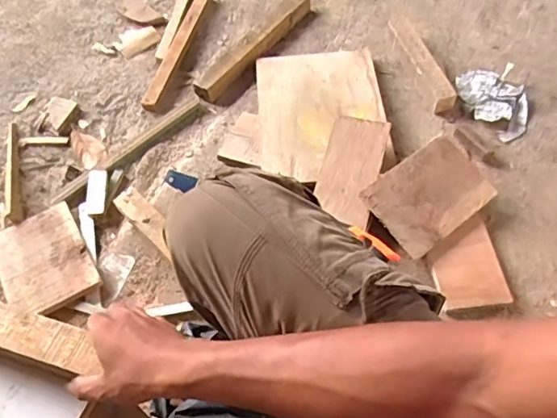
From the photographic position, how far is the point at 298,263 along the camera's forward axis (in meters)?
0.460

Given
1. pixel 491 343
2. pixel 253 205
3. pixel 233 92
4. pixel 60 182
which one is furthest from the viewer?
pixel 233 92

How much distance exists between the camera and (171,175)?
1.016m

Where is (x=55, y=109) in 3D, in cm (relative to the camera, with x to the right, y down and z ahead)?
(-46.1, -20.6, 112.8)

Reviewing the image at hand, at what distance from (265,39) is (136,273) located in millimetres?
580

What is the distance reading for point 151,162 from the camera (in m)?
1.049

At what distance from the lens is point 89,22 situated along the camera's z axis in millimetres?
1284

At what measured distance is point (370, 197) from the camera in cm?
89.7

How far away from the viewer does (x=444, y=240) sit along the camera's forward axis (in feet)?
2.914

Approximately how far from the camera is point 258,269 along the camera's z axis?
0.466m

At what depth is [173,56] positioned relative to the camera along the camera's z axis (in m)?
1.176

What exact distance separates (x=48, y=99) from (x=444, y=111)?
815 millimetres

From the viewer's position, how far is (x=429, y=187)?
3.011ft

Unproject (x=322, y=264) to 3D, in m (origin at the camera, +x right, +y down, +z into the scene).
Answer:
(0.037, 0.046, 0.459)

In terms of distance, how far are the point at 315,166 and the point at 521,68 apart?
1.697 feet

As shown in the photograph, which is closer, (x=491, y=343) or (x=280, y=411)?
(x=491, y=343)

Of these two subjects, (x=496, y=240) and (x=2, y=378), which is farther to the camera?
(x=496, y=240)

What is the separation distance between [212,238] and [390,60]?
2.648 feet

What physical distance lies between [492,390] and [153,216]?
2.265 ft

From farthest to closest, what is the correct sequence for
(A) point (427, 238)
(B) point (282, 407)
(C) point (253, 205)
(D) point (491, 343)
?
(A) point (427, 238), (C) point (253, 205), (B) point (282, 407), (D) point (491, 343)

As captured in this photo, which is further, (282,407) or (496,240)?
(496,240)

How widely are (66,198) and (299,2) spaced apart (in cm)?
65.6

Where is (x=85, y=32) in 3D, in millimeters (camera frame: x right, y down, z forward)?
(-449, -410, 1268)
